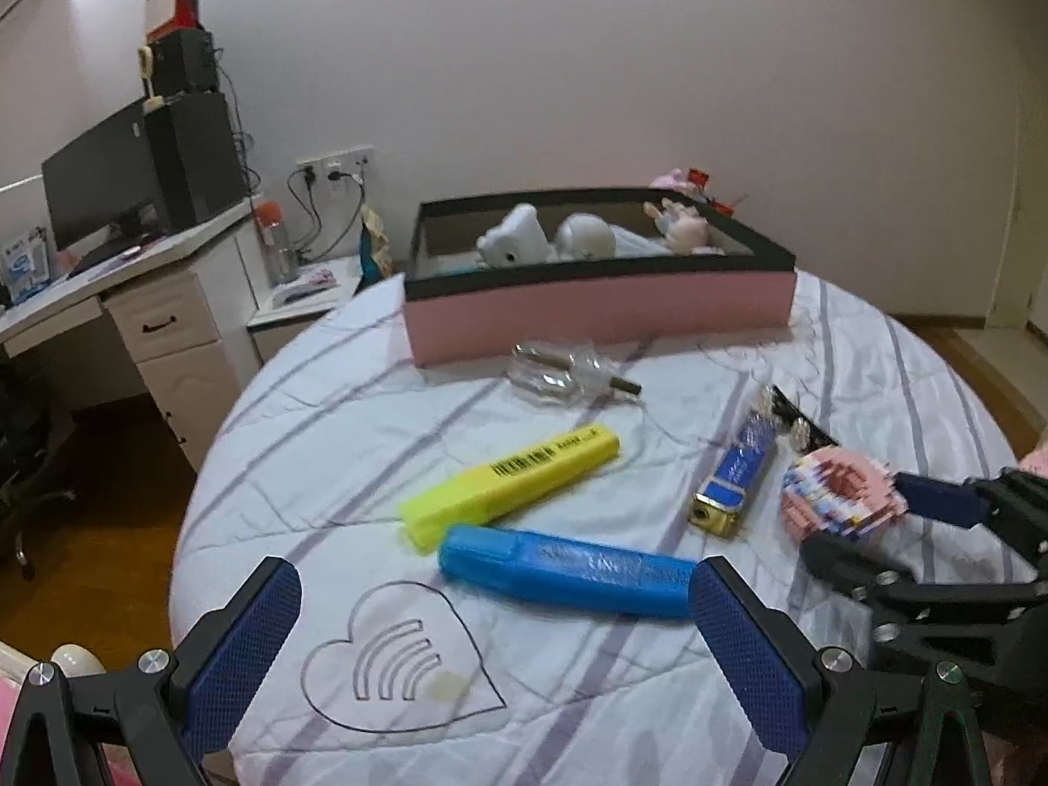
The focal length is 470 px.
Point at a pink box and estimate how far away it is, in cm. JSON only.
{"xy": [597, 316], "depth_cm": 28.3}
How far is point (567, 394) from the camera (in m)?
0.249
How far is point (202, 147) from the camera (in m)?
0.886
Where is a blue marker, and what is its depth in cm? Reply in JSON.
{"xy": [566, 570], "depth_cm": 15.2}
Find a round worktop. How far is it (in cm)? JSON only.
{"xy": [578, 776], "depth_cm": 10.5}
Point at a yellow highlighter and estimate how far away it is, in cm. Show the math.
Pixel: (511, 483)
Edge pixels: (498, 458), (522, 510)
Span in pixels = sqrt((522 - 498)**2 + (510 - 458)**2) = 57 px
True span ~ 2.4 cm
Distance = focal length * true span / span in pixels = 470 * 2.4 / 57 = 19.8 cm
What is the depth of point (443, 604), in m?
0.158
